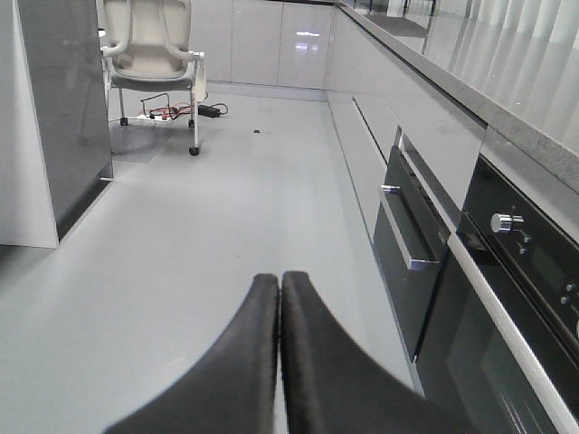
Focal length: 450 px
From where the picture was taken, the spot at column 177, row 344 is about 51.8 inches away.
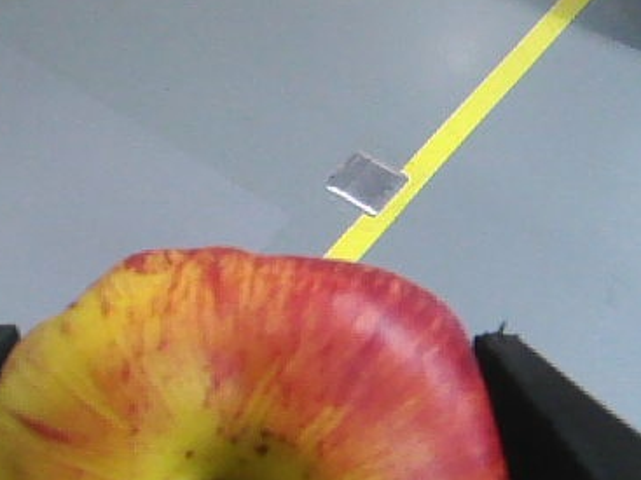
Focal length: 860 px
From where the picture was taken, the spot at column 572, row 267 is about 58.9 inches away.
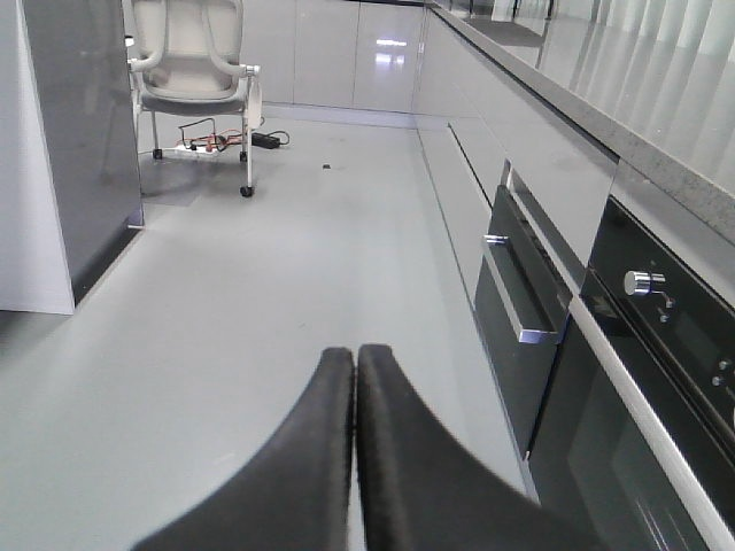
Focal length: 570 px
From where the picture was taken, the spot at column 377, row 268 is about 82.2 inches away.
